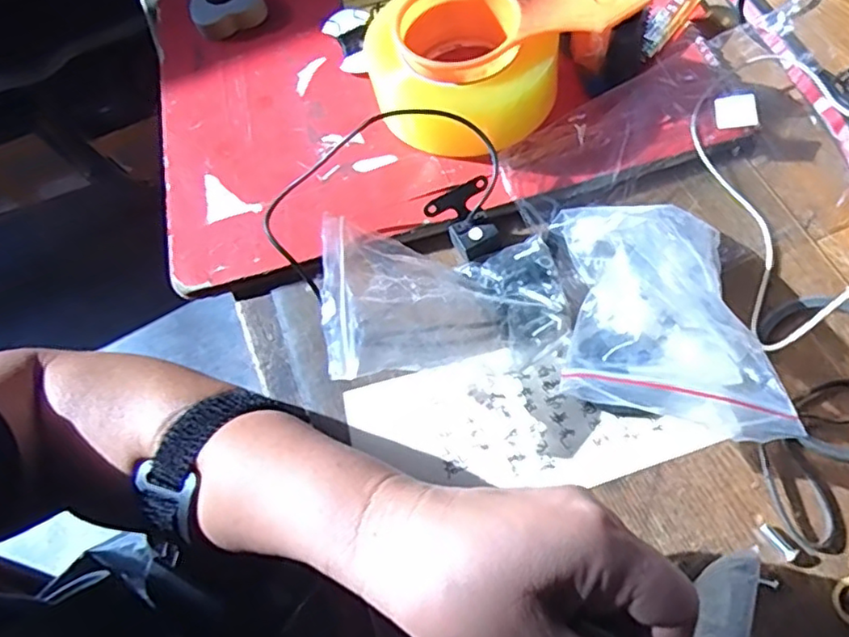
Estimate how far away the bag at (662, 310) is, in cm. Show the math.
Opposite edges: (559, 381), (781, 382)
Physical span ≈ 11.5 cm
Apparent span = √((781 - 559)² + (382 - 381)²) = 222 px
Focal length ≈ 630 px
Depth = focal length · physical span / apparent span = 630 · 11.5 / 222 = 32.6 cm
